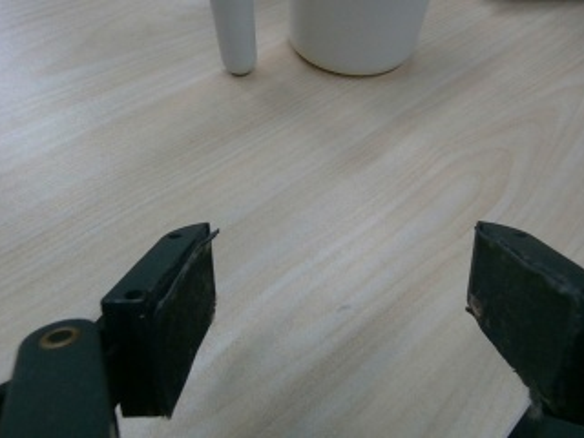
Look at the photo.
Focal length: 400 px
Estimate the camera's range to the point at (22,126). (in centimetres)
17.9 centimetres

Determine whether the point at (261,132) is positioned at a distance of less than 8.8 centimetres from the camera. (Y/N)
N

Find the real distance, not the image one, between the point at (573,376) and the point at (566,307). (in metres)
0.012 metres

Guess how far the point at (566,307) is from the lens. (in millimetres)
63 millimetres

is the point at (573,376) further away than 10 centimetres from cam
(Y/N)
N

